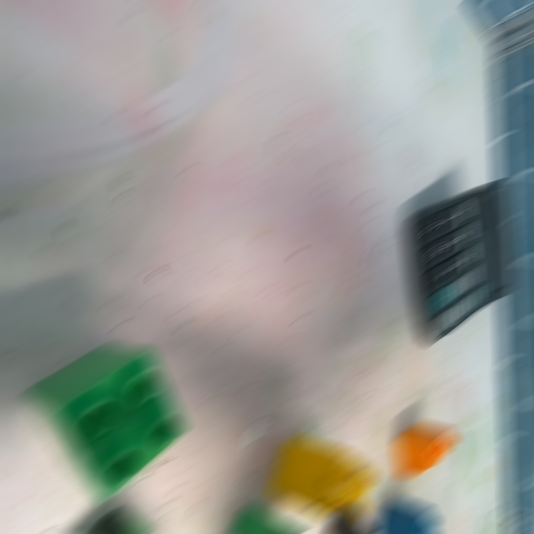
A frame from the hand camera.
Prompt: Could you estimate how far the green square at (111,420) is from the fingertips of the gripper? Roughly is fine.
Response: 0.04 metres

